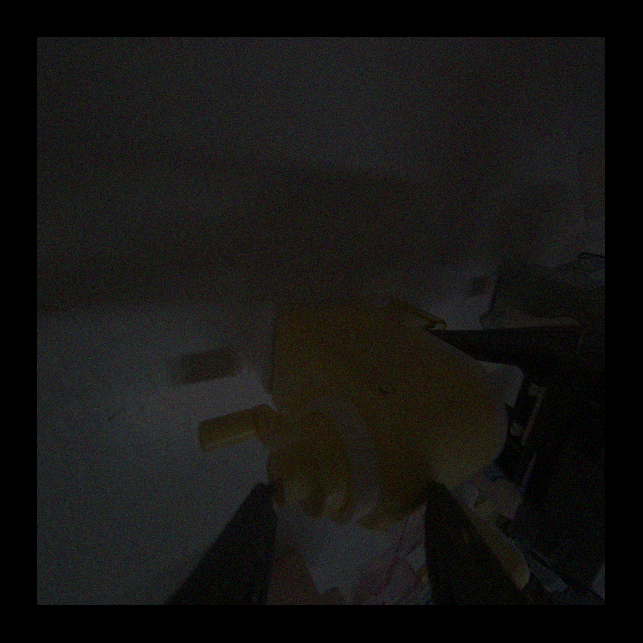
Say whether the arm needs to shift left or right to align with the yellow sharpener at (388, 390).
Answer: right
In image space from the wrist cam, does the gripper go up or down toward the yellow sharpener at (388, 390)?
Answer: up
